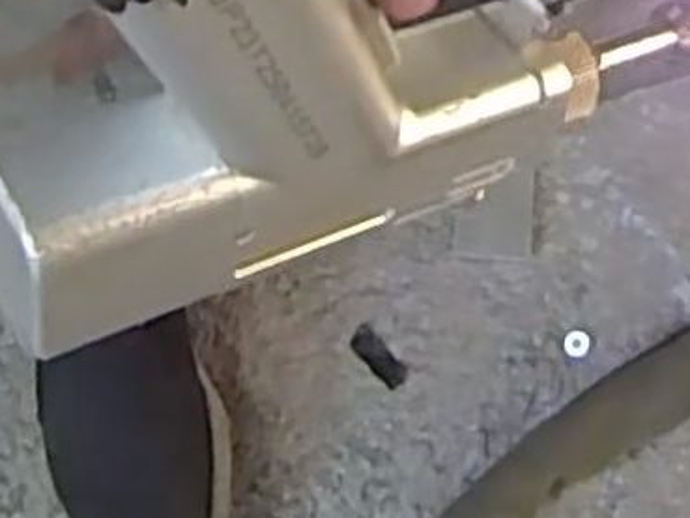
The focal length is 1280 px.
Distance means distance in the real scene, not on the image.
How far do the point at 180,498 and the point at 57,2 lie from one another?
40.2 centimetres

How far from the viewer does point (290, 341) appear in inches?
31.88

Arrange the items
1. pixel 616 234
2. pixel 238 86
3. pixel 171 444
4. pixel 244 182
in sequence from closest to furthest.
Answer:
pixel 238 86 → pixel 244 182 → pixel 171 444 → pixel 616 234

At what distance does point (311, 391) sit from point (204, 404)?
74 mm

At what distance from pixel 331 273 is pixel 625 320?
188mm

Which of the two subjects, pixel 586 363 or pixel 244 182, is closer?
pixel 244 182

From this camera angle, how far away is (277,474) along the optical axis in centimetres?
78.3

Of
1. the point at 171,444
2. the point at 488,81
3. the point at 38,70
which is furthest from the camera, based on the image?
the point at 171,444

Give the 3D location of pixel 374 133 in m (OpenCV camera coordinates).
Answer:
(0.006, -0.026, 0.265)

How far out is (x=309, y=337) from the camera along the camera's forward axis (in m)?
0.810

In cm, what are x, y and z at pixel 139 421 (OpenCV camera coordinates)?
(-11.8, 9.4, 74.8)

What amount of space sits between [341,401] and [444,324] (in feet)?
0.269

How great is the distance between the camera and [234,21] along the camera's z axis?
0.702 ft

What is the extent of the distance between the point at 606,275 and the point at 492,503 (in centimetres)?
17.2

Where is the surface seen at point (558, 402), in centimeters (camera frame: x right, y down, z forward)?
(13.0, 8.8, 78.1)

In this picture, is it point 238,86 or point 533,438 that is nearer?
point 238,86

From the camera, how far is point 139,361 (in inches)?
29.94

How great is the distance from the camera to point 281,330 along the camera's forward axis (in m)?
0.812

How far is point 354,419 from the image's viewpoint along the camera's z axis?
79.0cm

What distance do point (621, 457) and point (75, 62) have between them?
487mm

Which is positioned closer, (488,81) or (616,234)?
(488,81)

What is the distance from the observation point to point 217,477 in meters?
0.748

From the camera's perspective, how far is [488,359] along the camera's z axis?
800 millimetres
